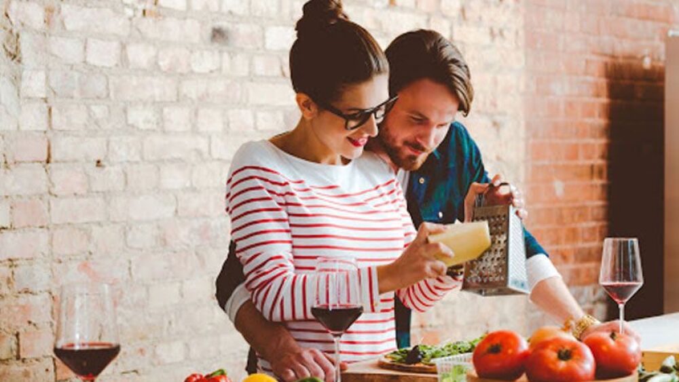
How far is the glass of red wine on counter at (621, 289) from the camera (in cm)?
273.9
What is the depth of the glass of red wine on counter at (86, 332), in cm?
207.8
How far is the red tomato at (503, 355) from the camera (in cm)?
217.3
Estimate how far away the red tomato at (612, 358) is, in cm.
218.2
